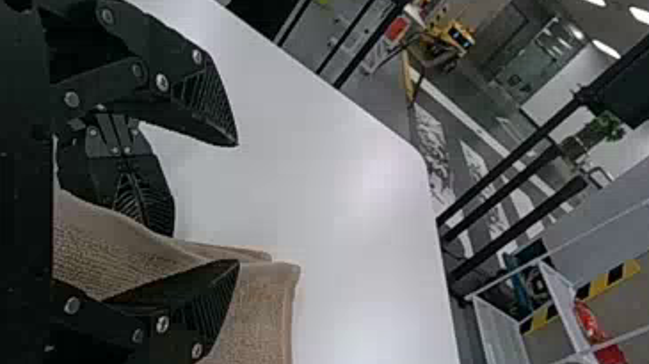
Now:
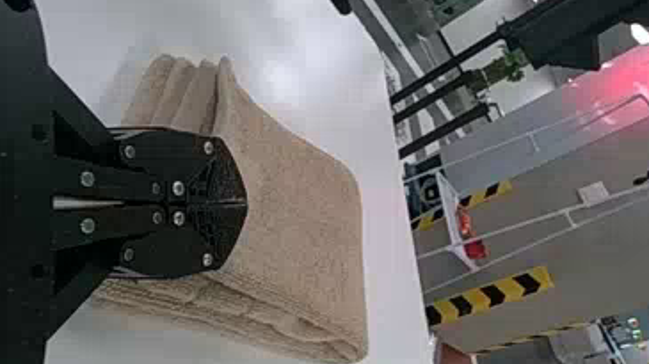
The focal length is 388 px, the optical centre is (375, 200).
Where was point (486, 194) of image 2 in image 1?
[609, 280]
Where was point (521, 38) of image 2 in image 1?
[606, 99]
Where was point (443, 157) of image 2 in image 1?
[546, 242]
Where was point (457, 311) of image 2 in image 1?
out of view
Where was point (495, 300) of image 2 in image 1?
out of view
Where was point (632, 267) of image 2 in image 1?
out of view
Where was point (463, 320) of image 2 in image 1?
out of view
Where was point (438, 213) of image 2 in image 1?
[552, 310]
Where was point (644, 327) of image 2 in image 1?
out of view
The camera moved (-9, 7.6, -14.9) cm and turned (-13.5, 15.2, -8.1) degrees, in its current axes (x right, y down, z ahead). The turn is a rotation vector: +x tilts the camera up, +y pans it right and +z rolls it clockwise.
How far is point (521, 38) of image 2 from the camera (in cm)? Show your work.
Same point in image 1: (606, 99)
Lens distortion: small
With the camera's turn undone = (606, 99) rotated by (13.5, -15.2, 8.1) degrees = (512, 39)
Parallax in x = 512 - 521 = -9 px, too small to triangulate
Depth by eye ≈ 187.5 cm
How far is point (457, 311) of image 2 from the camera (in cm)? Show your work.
Same point in image 1: out of view, so can't triangulate
Depth by eye ≈ 216.2 cm
